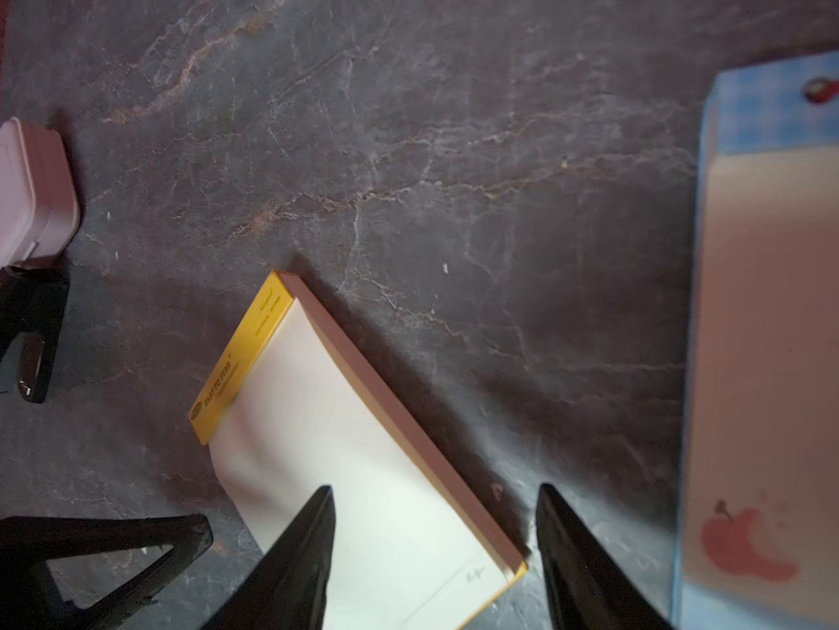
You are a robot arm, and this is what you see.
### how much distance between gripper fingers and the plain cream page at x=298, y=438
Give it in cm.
7.6 cm

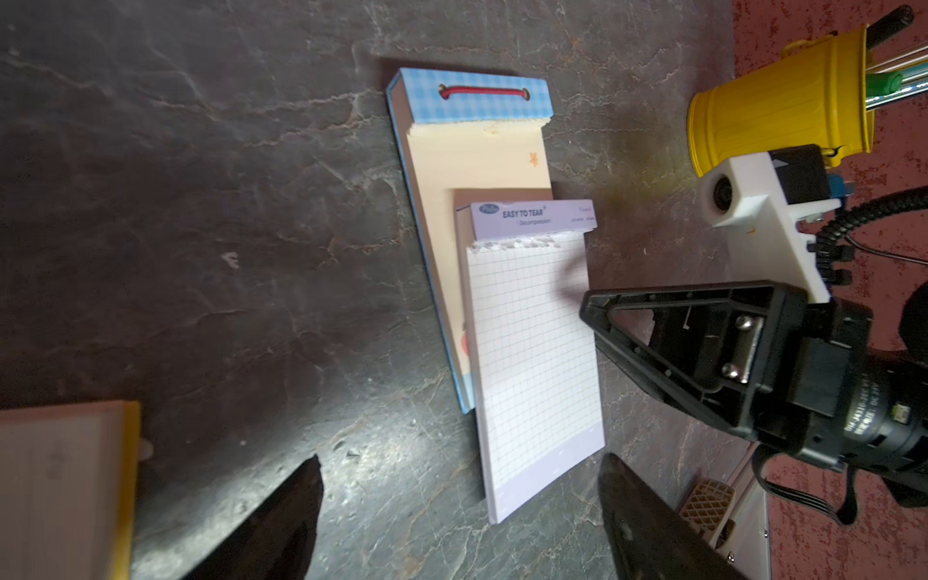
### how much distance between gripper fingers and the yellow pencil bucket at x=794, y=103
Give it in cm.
38.5 cm

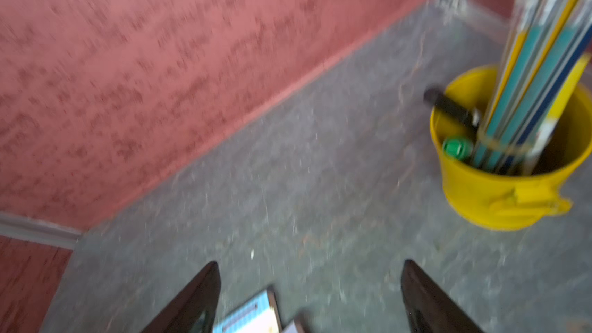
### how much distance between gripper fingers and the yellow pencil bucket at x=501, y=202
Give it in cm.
16.7 cm

